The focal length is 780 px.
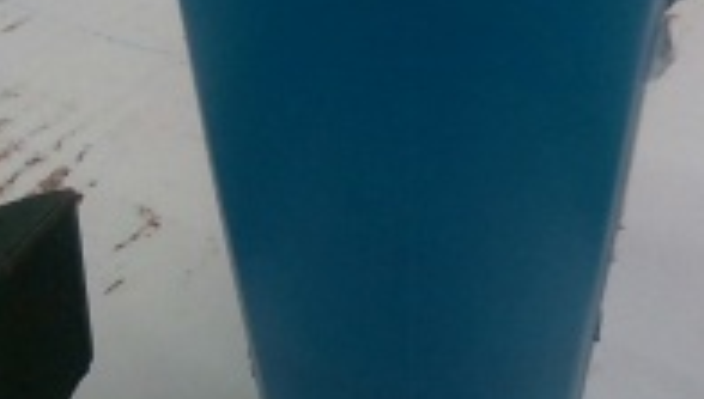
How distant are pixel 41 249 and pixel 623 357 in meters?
0.128

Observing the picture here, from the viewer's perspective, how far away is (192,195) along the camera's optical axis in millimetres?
215

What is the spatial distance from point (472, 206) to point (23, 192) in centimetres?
17.6

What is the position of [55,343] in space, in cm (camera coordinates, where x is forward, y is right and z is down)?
(8.9, -3.3, 1.6)

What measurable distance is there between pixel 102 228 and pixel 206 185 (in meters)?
0.030

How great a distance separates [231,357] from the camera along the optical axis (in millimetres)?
174

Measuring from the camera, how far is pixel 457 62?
68 millimetres

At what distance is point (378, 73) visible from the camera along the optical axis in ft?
0.229

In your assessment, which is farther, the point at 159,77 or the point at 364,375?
the point at 159,77

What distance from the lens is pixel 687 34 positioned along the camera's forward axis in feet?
0.863

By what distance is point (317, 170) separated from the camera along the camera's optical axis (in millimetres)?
79

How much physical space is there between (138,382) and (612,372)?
102mm

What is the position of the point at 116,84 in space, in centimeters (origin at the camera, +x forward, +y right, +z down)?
(25.9, -7.8, -3.8)

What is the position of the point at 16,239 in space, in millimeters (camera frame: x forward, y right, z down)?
(81, -35, 4)

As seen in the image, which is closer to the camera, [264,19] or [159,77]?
[264,19]

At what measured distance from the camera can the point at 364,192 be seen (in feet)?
0.257

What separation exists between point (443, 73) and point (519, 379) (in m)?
0.044

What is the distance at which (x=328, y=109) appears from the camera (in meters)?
0.074

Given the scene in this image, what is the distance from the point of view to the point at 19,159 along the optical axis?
0.231 metres
